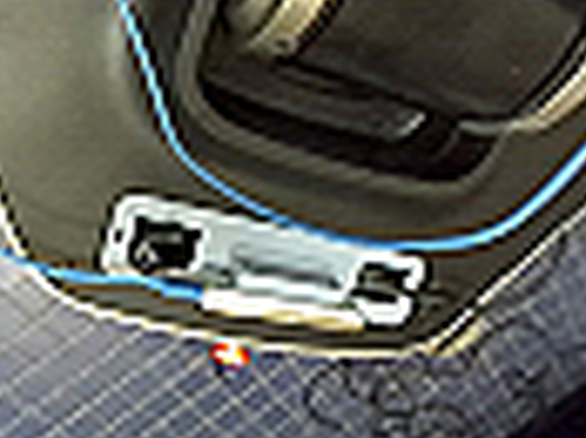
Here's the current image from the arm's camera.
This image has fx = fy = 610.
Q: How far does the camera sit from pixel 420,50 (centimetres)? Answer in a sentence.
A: That's 29.0 cm.
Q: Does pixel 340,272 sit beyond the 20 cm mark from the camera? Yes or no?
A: Yes.
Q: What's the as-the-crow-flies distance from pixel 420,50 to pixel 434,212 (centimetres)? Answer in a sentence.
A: It comes to 15.6 cm.
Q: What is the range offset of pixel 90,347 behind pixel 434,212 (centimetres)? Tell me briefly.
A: Around 33.2 cm, I think.
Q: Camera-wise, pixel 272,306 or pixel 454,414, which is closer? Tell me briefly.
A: Looks like pixel 272,306.
